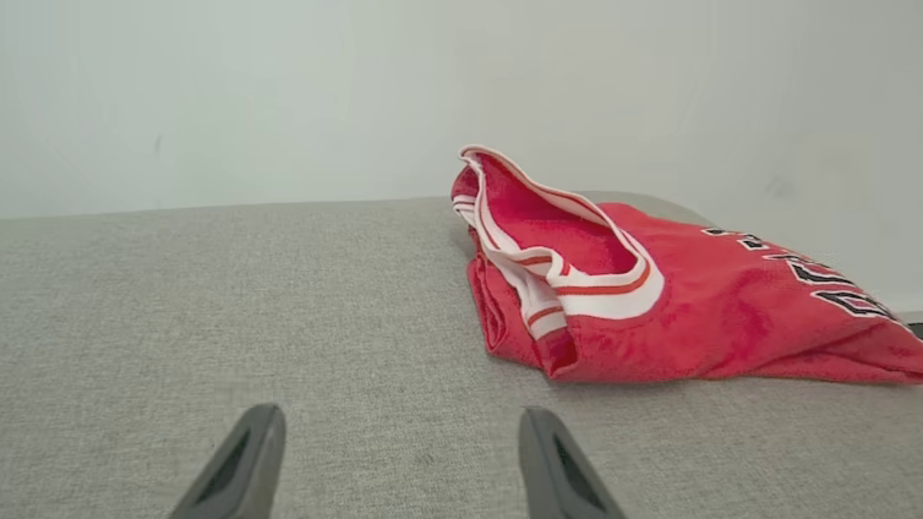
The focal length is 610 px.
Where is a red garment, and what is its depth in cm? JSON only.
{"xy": [624, 298], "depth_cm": 23.9}
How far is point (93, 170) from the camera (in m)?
0.573
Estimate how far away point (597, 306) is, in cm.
22.8
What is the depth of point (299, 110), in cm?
57.1
